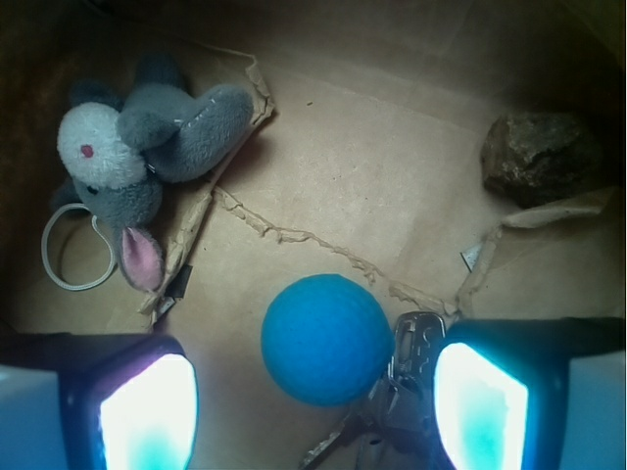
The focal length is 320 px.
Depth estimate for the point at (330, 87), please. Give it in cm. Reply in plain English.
The point at (330, 87) lies at roughly 12.7 centimetres from the camera.
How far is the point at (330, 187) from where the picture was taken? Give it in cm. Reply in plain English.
From the lens, the point at (330, 187) is about 12.5 centimetres away.
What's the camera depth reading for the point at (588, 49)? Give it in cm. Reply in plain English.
Relative to the camera, the point at (588, 49) sits at a depth of 8.6 centimetres.
